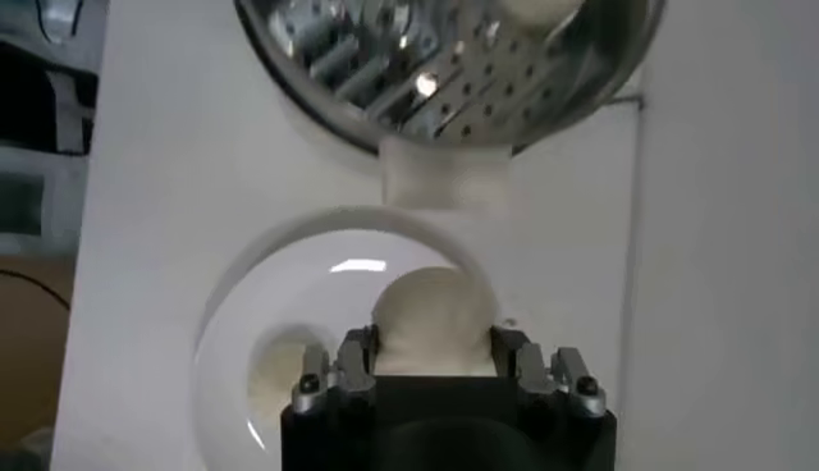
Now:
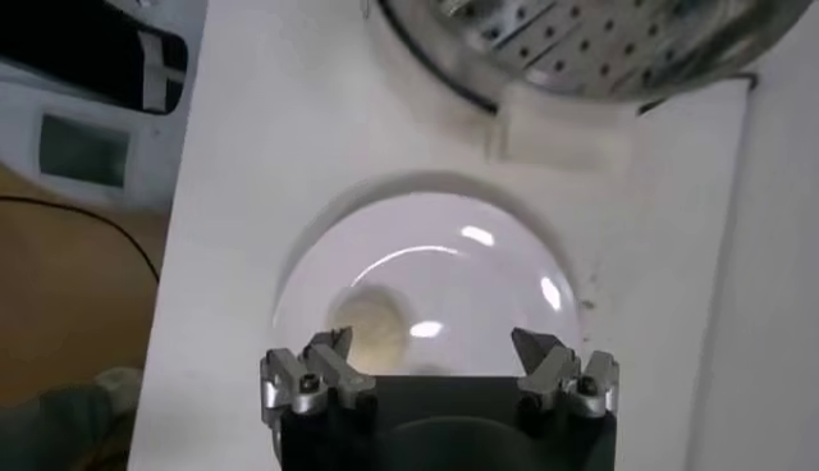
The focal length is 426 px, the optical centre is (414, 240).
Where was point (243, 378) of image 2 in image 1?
[167, 433]
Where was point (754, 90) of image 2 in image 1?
[642, 110]
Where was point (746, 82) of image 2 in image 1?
[635, 104]
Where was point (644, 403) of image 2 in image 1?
hidden
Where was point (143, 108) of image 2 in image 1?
[58, 150]
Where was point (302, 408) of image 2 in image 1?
on the gripper
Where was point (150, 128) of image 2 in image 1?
[67, 170]
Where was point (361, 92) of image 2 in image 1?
[271, 135]
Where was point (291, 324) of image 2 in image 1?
[212, 373]
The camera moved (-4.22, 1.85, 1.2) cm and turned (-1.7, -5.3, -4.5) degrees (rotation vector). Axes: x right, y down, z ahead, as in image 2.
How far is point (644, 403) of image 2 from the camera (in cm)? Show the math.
In image 1: hidden, so can't triangulate
Depth by eye ~ 45.9 cm
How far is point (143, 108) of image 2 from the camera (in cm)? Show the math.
In image 1: (58, 150)
Lens distortion: small
With the camera's turn undone = (58, 150) rotated by (1.7, 5.3, 4.5) degrees = (126, 119)
Shift in x = 126 - 143 = -17 px
Pixels from centre = 126 - 414 = -288 px
Depth = (focal length * move right - pixels from centre * move ahead) / shift = (426 * (-4.22) - (-288) * 1.2) / (-17) = (-1797.72 - (-345.6)) / (-17) = -1452.12 / (-17) = 85.4 cm
